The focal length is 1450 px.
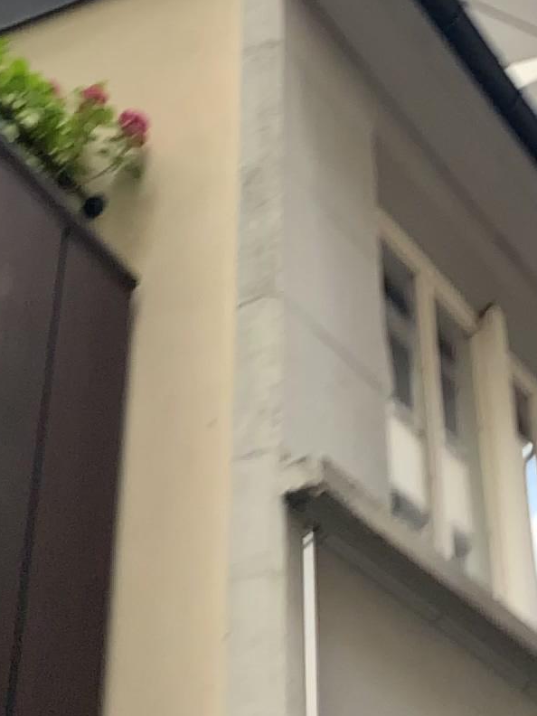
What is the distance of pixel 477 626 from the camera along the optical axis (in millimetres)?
4995

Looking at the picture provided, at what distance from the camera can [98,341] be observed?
14.7ft

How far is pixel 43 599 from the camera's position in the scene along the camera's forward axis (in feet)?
12.8

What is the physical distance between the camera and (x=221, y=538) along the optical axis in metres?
4.10

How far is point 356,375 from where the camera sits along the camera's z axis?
4.87 m

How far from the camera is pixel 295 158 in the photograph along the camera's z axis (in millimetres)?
4825

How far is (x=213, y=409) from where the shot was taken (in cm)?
433

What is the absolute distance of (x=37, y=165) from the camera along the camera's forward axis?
4686mm

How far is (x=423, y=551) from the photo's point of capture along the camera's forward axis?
4.71 m
